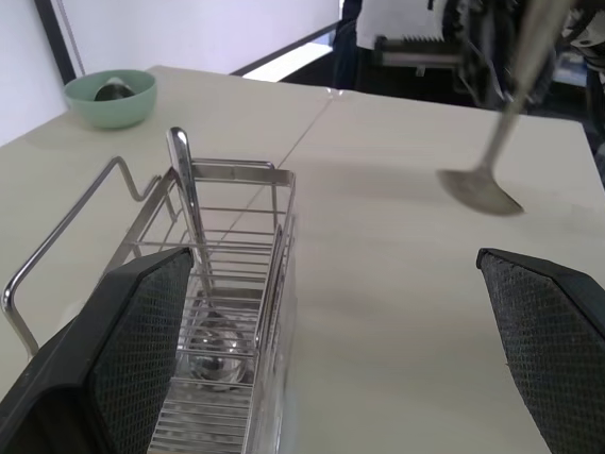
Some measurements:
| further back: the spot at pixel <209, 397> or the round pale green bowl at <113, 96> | round pale green bowl at <113, 96> |
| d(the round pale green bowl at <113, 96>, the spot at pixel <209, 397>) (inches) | 21.0 |
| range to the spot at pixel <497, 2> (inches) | 7.4 |
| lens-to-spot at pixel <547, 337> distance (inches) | 3.0 |
